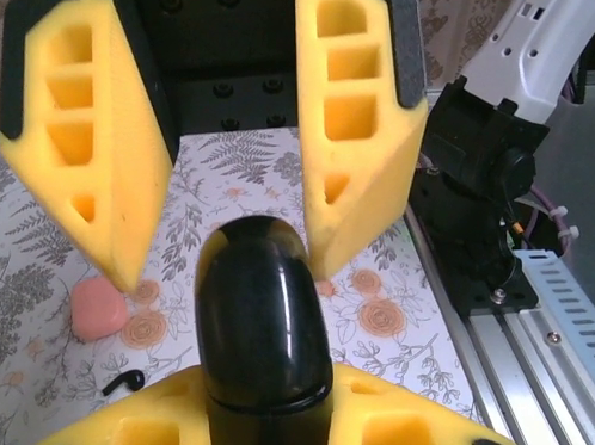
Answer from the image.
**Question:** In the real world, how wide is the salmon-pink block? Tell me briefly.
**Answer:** 4.3 cm, roughly.

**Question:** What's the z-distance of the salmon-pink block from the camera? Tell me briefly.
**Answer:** 39.1 cm from the camera.

